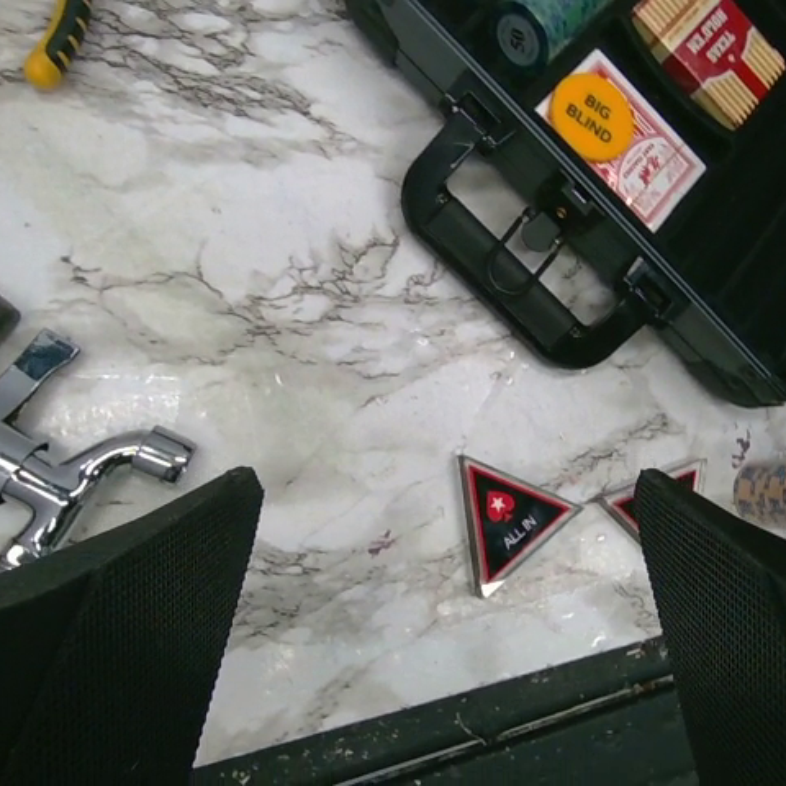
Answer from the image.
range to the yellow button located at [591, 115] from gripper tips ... 10.3 inches.
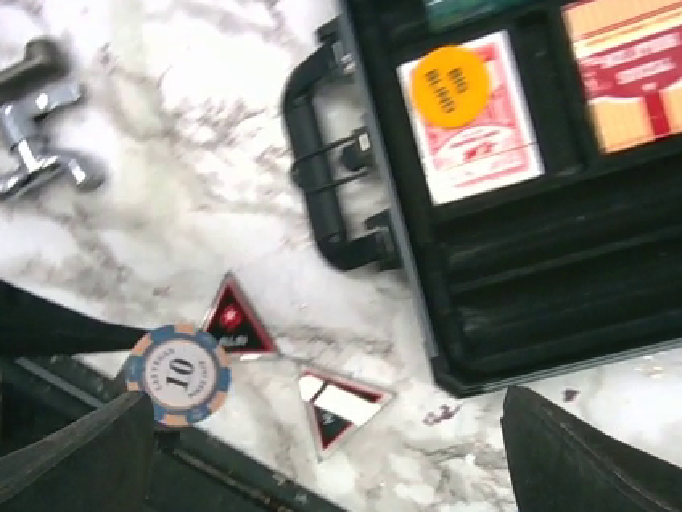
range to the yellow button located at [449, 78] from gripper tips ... 11.5 inches.
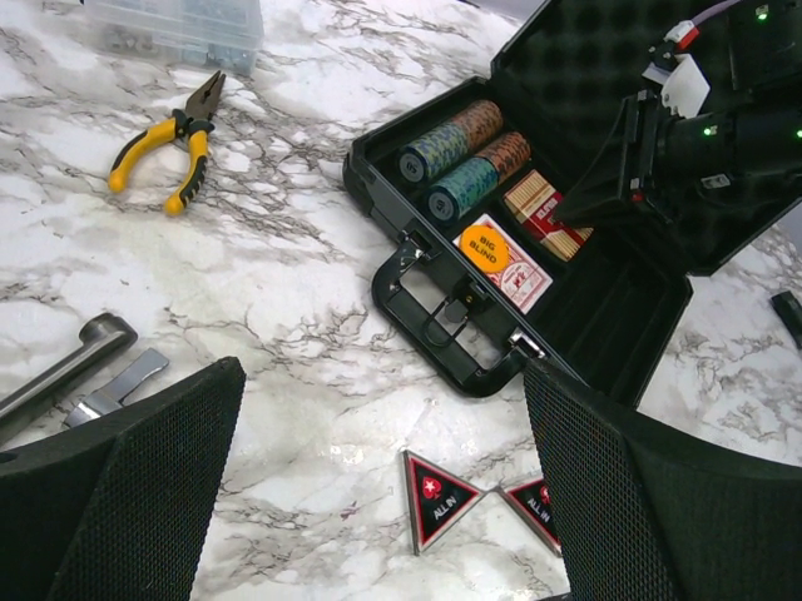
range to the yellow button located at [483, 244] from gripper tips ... 12.2 inches.
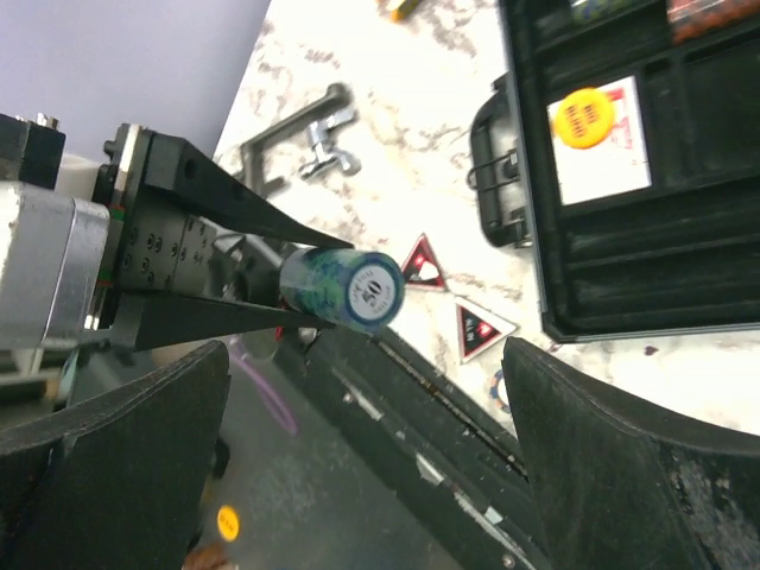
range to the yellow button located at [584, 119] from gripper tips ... 13.0 inches.
